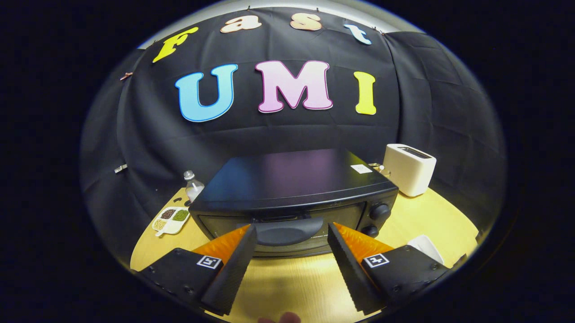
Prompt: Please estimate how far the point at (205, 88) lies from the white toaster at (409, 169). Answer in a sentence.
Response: The straight-line distance between the point at (205, 88) and the white toaster at (409, 169) is 930 millimetres.

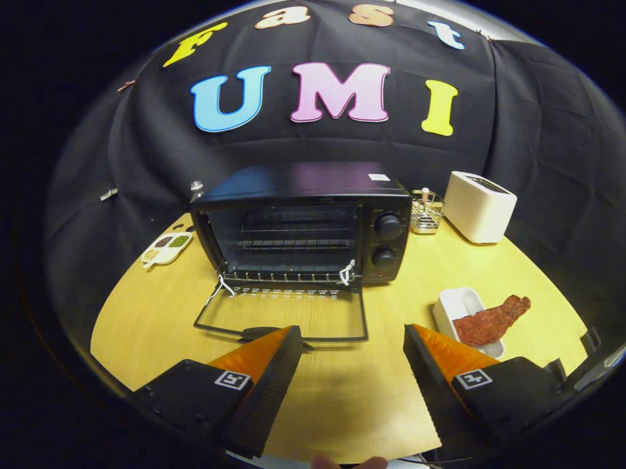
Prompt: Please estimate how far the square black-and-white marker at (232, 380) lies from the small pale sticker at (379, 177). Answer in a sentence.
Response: The straight-line distance between the square black-and-white marker at (232, 380) and the small pale sticker at (379, 177) is 359 millimetres.

